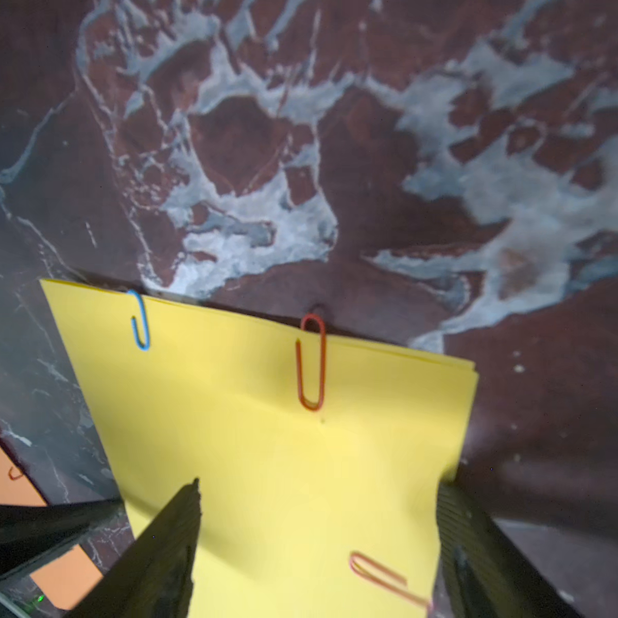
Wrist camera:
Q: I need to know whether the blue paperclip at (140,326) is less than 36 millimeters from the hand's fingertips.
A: no
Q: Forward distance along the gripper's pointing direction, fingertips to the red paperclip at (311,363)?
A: Something like 17 millimeters.
